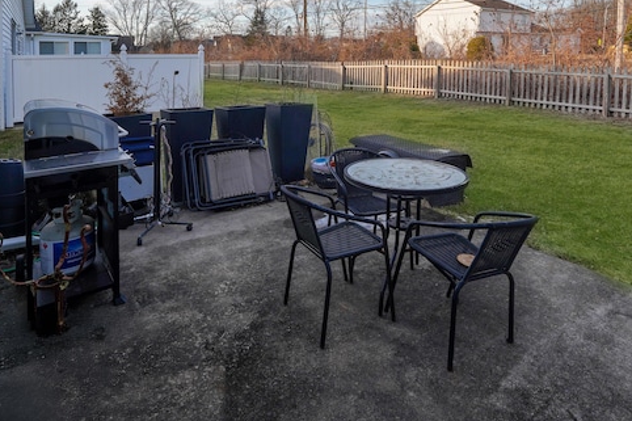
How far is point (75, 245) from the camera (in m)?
2.676
